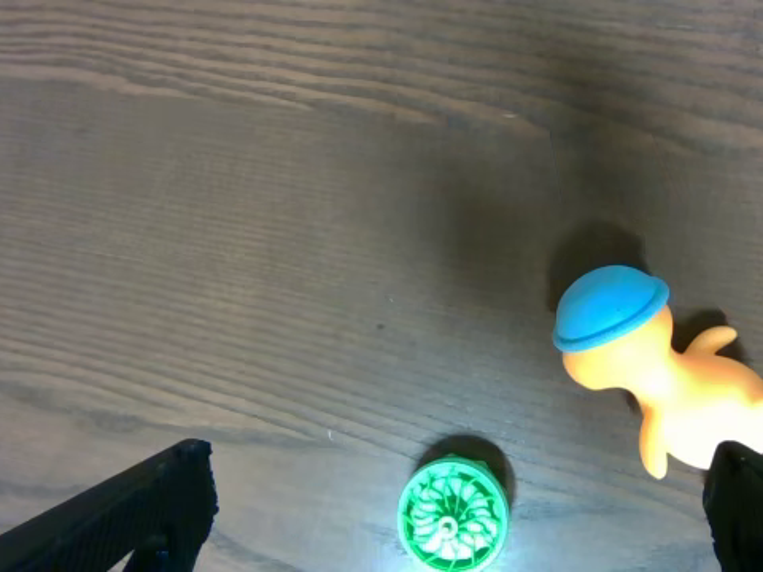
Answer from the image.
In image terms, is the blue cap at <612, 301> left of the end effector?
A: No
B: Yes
A

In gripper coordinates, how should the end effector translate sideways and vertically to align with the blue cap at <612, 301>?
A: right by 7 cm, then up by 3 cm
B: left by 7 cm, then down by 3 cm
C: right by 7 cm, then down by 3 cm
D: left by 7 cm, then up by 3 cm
C

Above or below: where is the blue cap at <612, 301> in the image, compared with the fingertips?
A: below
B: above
B

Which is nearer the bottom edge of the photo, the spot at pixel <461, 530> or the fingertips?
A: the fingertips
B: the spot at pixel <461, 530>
B

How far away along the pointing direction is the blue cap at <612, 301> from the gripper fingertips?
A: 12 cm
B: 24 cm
A

